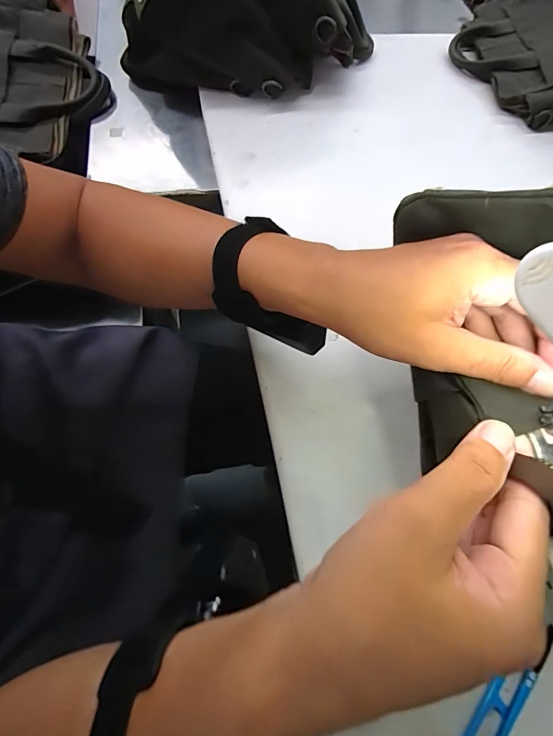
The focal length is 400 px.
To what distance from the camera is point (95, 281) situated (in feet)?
1.117

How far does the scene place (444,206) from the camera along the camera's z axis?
0.711ft

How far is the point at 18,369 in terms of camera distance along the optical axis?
0.458 m

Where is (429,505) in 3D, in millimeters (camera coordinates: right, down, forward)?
(63, 52, 168)

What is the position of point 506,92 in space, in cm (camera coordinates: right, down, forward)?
(32.1, -38.4, 46.6)

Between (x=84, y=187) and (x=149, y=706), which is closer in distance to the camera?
(x=149, y=706)

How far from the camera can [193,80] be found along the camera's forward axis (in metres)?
0.481

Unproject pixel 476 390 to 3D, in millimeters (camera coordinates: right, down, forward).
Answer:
(107, 9, 209)

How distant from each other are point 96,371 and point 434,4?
0.861 metres

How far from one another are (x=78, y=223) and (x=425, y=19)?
2.546 feet

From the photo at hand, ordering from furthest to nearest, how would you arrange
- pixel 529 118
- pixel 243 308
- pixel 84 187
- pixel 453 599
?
pixel 529 118 → pixel 84 187 → pixel 243 308 → pixel 453 599

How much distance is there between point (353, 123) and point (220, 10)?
196 millimetres

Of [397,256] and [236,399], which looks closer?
[397,256]

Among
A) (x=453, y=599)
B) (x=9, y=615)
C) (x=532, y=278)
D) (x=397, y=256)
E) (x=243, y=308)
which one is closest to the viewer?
(x=532, y=278)

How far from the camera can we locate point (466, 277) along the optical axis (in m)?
0.179

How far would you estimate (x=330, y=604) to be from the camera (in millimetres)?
168

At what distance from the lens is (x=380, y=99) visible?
47.7 cm

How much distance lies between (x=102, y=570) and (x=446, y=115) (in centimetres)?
65.3

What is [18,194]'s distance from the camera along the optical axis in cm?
26.4

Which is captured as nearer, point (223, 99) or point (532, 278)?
point (532, 278)

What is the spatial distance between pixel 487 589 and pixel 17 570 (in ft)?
1.317

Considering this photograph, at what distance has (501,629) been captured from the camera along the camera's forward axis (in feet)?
0.512

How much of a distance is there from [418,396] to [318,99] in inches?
17.63
